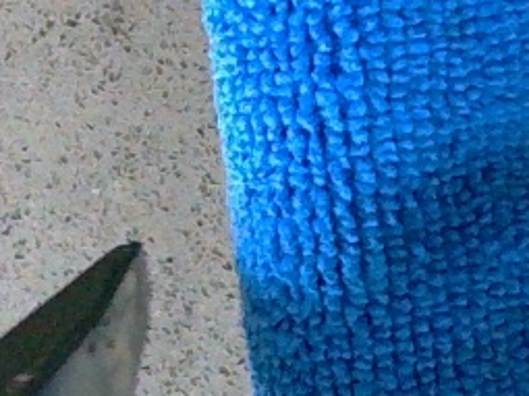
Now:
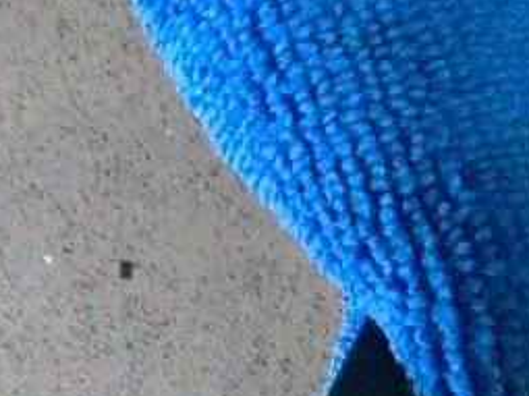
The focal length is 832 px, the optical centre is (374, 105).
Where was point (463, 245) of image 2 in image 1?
moved
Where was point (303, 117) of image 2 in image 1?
moved
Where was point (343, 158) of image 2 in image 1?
moved
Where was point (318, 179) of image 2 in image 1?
moved
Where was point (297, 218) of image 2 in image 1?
moved
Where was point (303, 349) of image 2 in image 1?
[188, 243]
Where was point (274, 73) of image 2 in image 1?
moved
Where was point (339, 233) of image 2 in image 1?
moved
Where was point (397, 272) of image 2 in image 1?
moved
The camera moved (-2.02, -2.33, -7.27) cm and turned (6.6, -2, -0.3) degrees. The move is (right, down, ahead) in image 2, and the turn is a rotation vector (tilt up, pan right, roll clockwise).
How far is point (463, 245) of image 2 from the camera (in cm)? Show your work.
Same point in image 1: it moved, so can't triangulate
Depth by eye ≈ 7.3 cm
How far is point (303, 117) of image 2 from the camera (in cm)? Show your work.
Same point in image 1: it moved, so can't triangulate
Depth by eye ≈ 7.6 cm
